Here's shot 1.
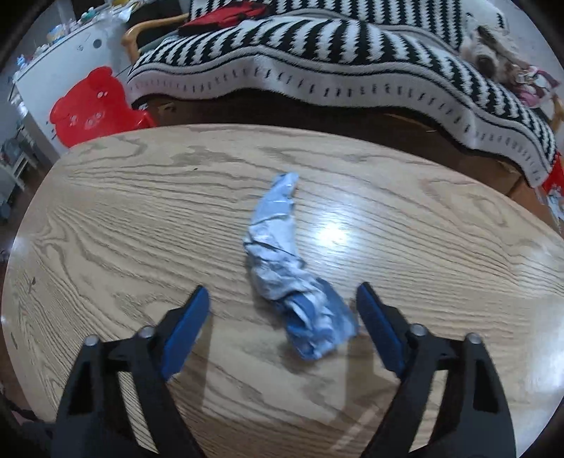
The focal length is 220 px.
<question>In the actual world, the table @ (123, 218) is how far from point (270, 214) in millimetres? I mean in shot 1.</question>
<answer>Best guess: 155 mm.</answer>
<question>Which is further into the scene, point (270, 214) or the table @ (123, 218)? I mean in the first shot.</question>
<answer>The table @ (123, 218) sits farther back.</answer>
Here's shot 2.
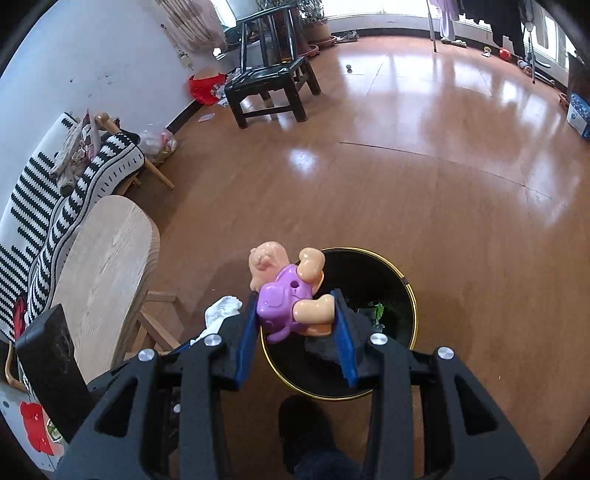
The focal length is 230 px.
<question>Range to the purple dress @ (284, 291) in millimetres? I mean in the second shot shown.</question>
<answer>I'd estimate 114 mm.</answer>
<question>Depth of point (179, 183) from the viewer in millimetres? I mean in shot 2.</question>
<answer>About 1156 mm from the camera.</answer>
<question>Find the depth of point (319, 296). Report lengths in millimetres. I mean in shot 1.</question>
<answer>Around 99 mm.</answer>
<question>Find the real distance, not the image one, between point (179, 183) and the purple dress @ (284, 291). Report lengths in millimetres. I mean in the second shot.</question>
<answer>Around 1290 mm.</answer>
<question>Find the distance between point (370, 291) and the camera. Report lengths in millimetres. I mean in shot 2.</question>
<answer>Looks like 472 mm.</answer>
